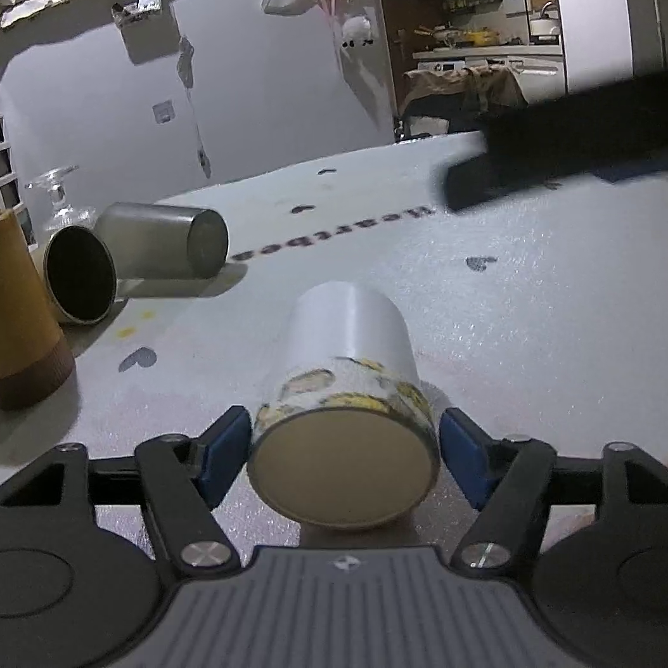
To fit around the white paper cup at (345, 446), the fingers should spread 5.2 cm.
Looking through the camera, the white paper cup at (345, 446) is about 13.0 cm away.
